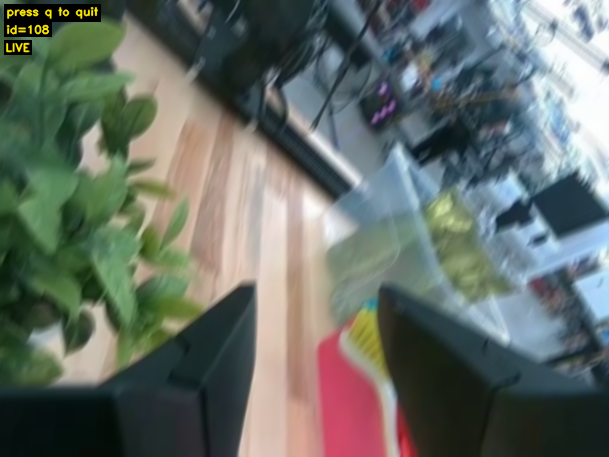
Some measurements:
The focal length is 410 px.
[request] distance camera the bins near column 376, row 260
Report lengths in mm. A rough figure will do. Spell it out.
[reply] Five hundred nine millimetres
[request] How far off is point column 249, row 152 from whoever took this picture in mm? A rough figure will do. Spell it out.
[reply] Five hundred sixty-two millimetres
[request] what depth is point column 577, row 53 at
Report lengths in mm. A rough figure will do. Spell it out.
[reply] Four thousand two hundred thirty-three millimetres
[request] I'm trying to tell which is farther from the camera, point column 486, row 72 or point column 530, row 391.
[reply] Point column 486, row 72
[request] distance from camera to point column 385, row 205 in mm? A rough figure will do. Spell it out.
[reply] Five hundred forty-six millimetres
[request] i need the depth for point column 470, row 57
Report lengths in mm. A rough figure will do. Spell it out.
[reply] Four thousand four hundred sixty-one millimetres
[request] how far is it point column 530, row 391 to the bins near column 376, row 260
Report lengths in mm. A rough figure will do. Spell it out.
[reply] Four hundred fifty-four millimetres
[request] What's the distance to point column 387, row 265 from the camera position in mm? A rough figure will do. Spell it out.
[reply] Four hundred eighty-nine millimetres
